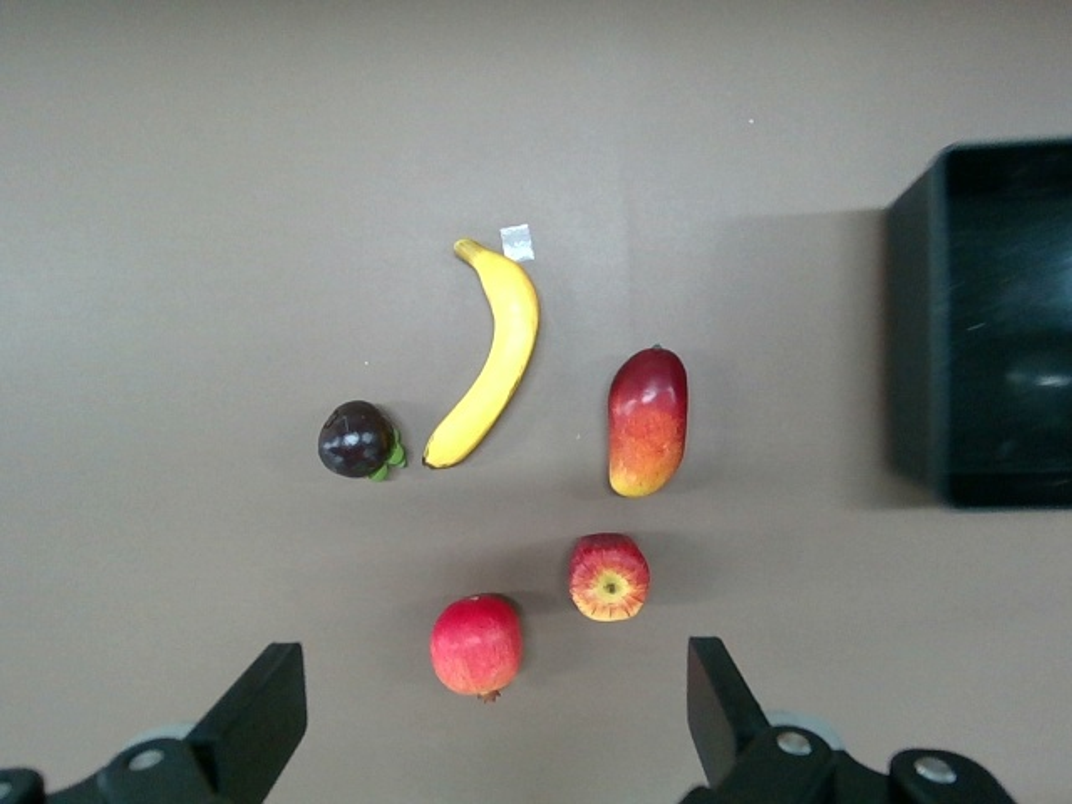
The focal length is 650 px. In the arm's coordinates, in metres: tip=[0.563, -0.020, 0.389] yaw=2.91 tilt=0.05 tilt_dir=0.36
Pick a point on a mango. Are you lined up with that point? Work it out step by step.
Mango: at (647, 421)
Where the gripper would land: (547, 429)
Gap right in the picture: about 0.079 m
Gap up in the picture: about 0.013 m
Picture right, in the arm's axes = (cos(yaw), sin(yaw)) = (cos(2.91), sin(2.91)) = (-0.973, 0.230)
Picture up, in the arm's axes = (-sin(yaw), cos(yaw)) = (-0.230, -0.973)
Move = gap right * picture right + gap up * picture up = 0.079 * (-0.973, 0.230) + 0.013 * (-0.230, -0.973) = (-0.080, 0.006) m
Goal = tip + move = (0.563, -0.020) + (-0.080, 0.006) = (0.483, -0.014) m
Distance to move = sqrt((-0.080)^2 + 0.006^2) = 0.080 m
Lined up (within 0.02 m)? 0.080 >= 0.02, so no
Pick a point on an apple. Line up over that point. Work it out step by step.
Apple: at (608, 578)
Where the gripper would land: (547, 429)
Gap right in the picture: about 0.048 m
Gap up in the picture: about -0.109 m
Picture right, in the arm's axes = (cos(yaw), sin(yaw)) = (cos(2.91), sin(2.91)) = (-0.973, 0.230)
Picture up, in the arm's axes = (-sin(yaw), cos(yaw)) = (-0.230, -0.973)
Move = gap right * picture right + gap up * picture up = 0.048 * (-0.973, 0.230) + (-0.109) * (-0.230, -0.973) = (-0.022, 0.117) m
Goal = tip + move = (0.563, -0.020) + (-0.022, 0.117) = (0.541, 0.097) m
Distance to move = sqrt((-0.022)^2 + 0.117^2) = 0.119 m
Lined up already (within 0.02 m)? 0.119 >= 0.02, so no
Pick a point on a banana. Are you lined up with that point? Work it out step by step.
Banana: at (489, 360)
Where the gripper would land: (547, 429)
Gap right in the picture: about -0.045 m
Gap up in the picture: about 0.060 m
Picture right, in the arm's axes = (cos(yaw), sin(yaw)) = (cos(2.91), sin(2.91)) = (-0.973, 0.230)
Picture up, in the arm's axes = (-sin(yaw), cos(yaw)) = (-0.230, -0.973)
Move = gap right * picture right + gap up * picture up = -0.045 * (-0.973, 0.230) + 0.060 * (-0.230, -0.973) = (0.030, -0.069) m
Goal = tip + move = (0.563, -0.020) + (0.030, -0.069) = (0.593, -0.089) m
Distance to move = sqrt(0.030^2 + (-0.069)^2) = 0.075 m
Lined up (within 0.02 m)? 0.075 >= 0.02, so no
